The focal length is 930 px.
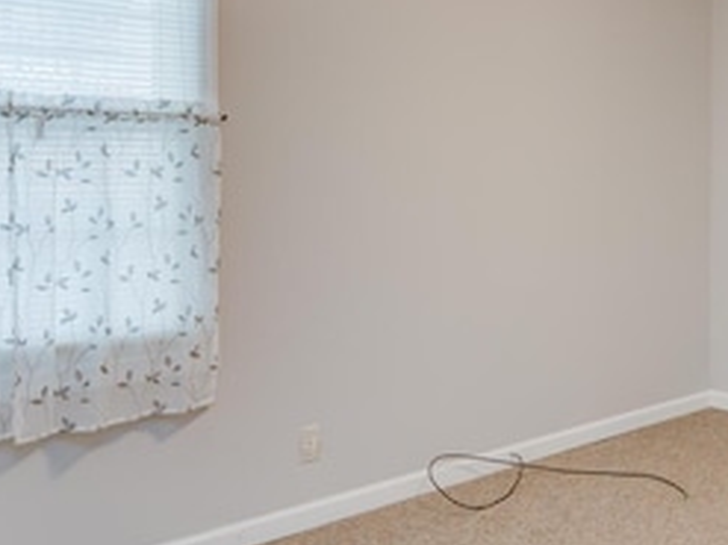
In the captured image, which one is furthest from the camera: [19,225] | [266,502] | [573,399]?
[573,399]

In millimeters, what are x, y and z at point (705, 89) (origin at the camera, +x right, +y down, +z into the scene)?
(1712, -914, 4386)

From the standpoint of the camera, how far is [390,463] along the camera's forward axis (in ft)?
11.5

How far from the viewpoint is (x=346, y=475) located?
11.2 ft

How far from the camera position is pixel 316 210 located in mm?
3249

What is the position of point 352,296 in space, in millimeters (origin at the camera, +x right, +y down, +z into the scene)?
(-22, 76, 3358)

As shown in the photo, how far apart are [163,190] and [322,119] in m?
0.62

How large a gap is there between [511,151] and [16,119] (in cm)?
184

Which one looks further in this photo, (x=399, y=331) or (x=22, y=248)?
(x=399, y=331)

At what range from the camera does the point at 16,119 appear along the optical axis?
2.64m

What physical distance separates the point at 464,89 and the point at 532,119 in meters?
0.38

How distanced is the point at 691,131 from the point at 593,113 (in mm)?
715

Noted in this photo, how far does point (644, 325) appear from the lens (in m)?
4.27

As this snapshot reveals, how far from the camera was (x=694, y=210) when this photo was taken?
4405mm

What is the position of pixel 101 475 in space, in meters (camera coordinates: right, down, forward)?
(-0.72, 0.57, 2.94)

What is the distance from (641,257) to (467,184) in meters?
1.12

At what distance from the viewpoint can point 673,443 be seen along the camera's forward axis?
4017mm

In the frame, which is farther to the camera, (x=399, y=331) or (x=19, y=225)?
(x=399, y=331)

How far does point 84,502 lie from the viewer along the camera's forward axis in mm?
2913

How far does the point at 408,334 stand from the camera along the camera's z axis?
11.5 feet

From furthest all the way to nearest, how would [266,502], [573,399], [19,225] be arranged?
1. [573,399]
2. [266,502]
3. [19,225]

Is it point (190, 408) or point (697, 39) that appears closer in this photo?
point (190, 408)

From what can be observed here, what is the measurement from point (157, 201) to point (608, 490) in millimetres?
1942
